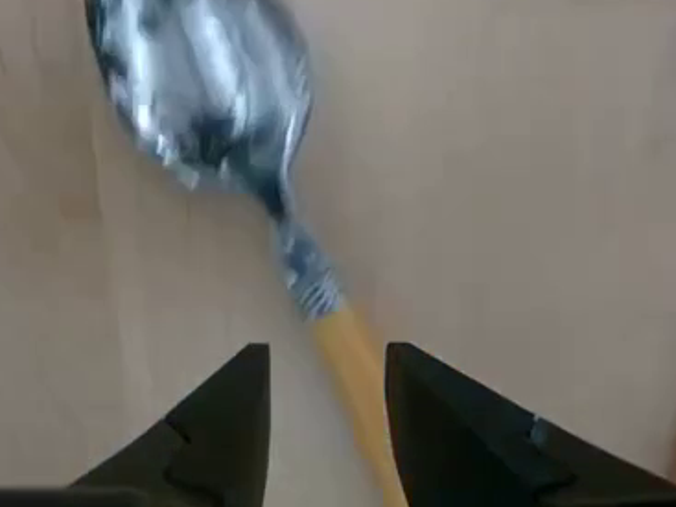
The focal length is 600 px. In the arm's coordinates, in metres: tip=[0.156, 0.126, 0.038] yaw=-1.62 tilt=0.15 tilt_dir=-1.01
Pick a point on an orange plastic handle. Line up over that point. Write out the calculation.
Orange plastic handle: pixel (354, 371)
Going straight down, the gripper lands at: (291, 290)
Offset right in the image: about 0.017 m
Offset up in the image: about -0.022 m
Image right, in the arm's axes = (cos(yaw), sin(yaw)) = (cos(-1.62), sin(-1.62)) = (-0.049, -0.999)
Image up, in the arm's axes = (-sin(yaw), cos(yaw)) = (0.999, -0.049)
Move = offset right * image right + offset up * image up = 0.017 * (-0.049, -0.999) + (-0.022) * (0.999, -0.049) = (-0.023, -0.016) m
Goal = tip + move = (0.156, 0.126) + (-0.023, -0.016) = (0.133, 0.110) m
Length of the move = sqrt((-0.023)^2 + (-0.016)^2) = 0.028 m
Already lined up (within 0.02 m)? 0.028 >= 0.02, so no
